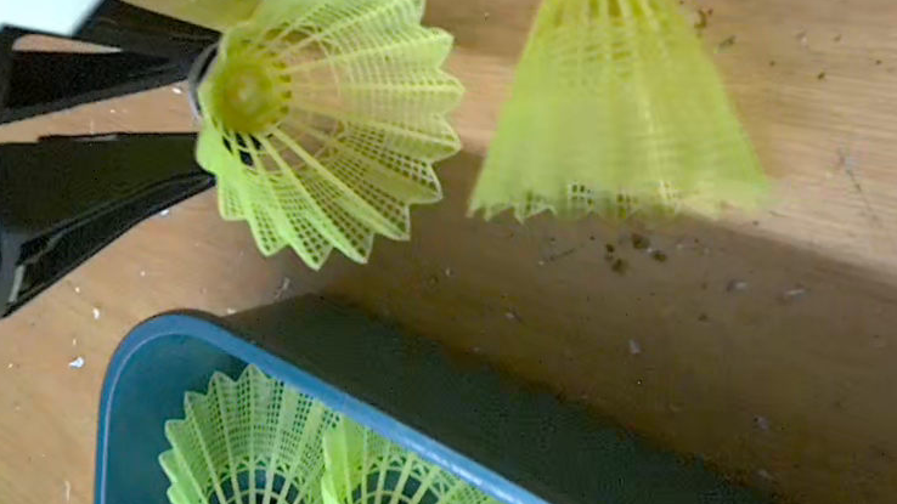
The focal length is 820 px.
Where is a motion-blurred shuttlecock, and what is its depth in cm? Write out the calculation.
Position in the image: (328, 91)
Edge pixels: (201, 117), (447, 117)
Span in the image = 447 - 201 = 246 px
Physical span ~ 6.2 cm
Depth = focal length * physical span / span in the image = 820 * 6.2 / 246 = 20.7 cm
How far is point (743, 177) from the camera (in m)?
0.183
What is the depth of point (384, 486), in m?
0.234
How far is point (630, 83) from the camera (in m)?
0.181
